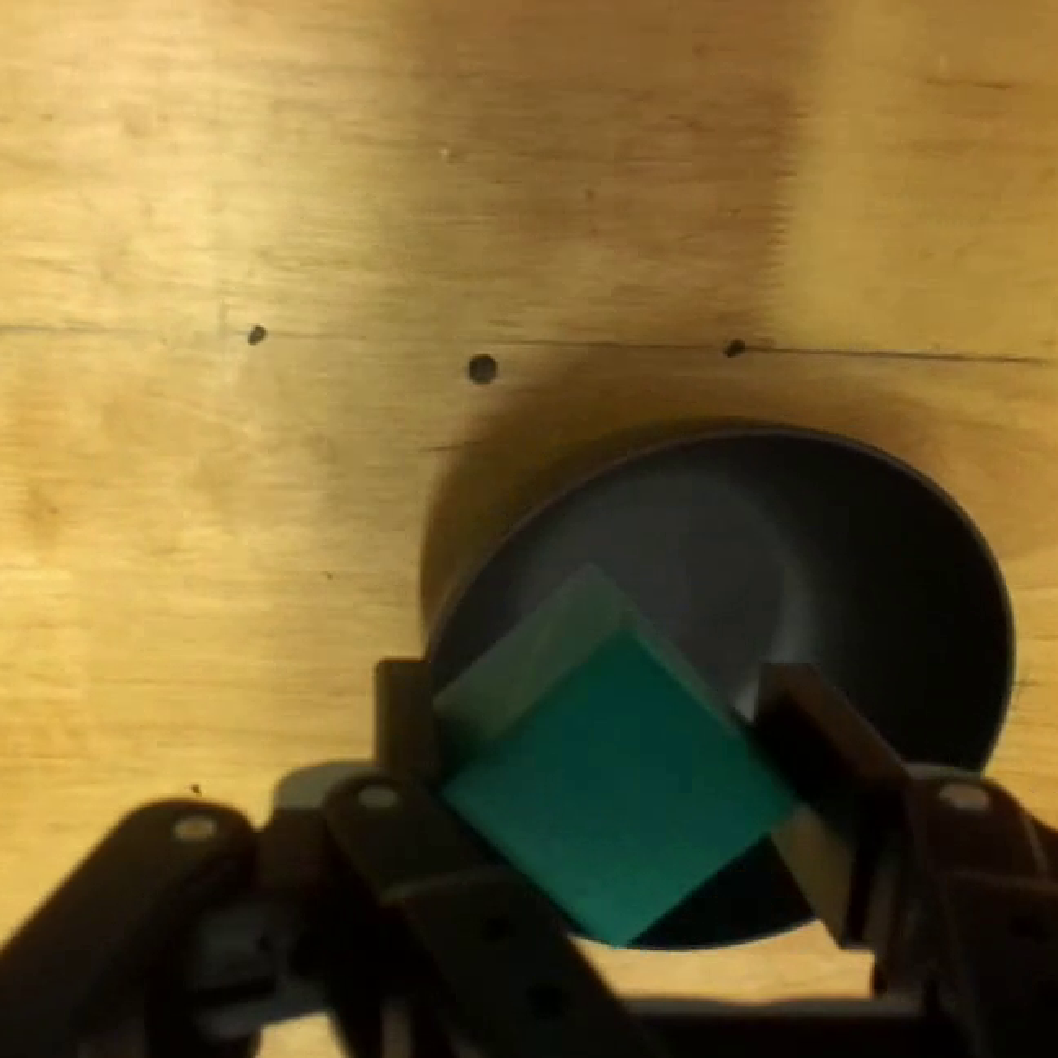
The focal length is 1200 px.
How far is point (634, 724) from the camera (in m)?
0.145
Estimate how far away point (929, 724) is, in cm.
35.9
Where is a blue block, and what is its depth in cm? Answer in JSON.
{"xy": [624, 786], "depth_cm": 14.7}
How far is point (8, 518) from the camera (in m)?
0.386
